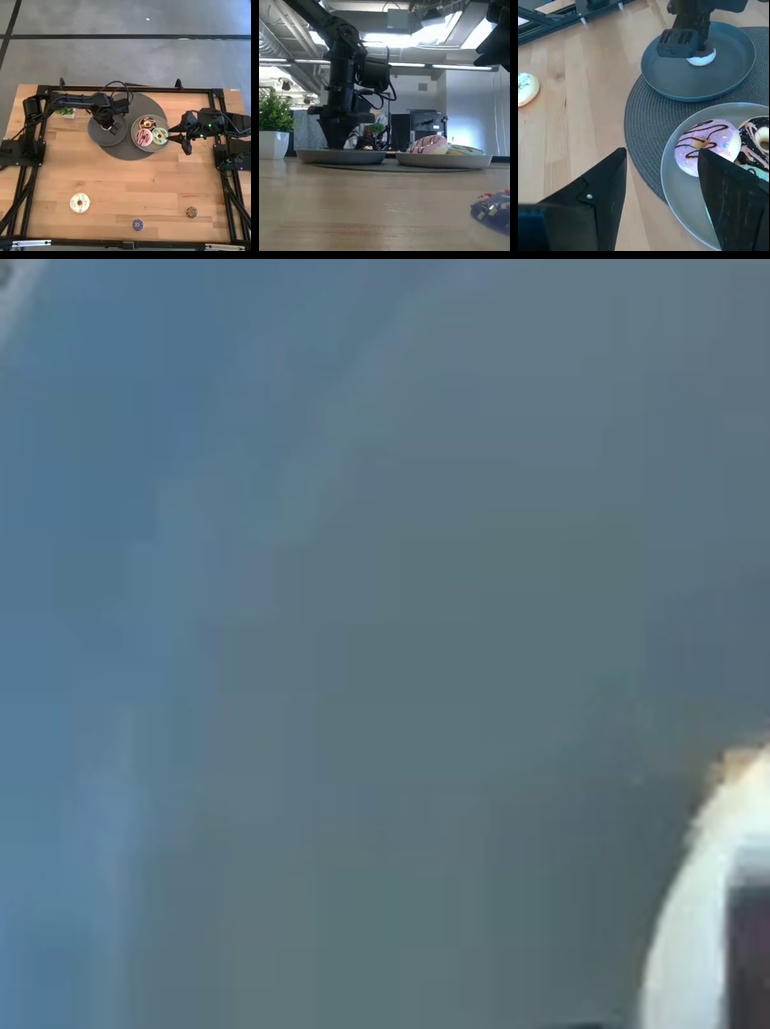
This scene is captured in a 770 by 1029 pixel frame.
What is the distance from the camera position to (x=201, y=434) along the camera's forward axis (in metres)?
0.115

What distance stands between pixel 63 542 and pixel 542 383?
34 millimetres

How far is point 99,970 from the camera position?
4.95 inches

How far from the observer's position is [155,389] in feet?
0.369

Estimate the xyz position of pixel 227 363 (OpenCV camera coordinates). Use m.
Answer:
(-0.010, -0.018, 0.114)

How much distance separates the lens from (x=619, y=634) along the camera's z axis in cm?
11.6

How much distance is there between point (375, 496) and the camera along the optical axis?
0.118m

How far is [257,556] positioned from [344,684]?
11 mm

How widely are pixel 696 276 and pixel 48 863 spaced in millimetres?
61

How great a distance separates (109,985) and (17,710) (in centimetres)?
2.4

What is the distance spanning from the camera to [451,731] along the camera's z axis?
0.120 metres

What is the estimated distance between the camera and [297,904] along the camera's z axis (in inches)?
4.89

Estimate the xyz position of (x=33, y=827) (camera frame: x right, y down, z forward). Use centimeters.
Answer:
(-2.5, 1.3, 12.1)

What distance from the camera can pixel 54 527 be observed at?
0.114 m

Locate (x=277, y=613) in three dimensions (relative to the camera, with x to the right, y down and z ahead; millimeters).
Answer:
(-7, -2, 121)

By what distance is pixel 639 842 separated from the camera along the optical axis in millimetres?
117
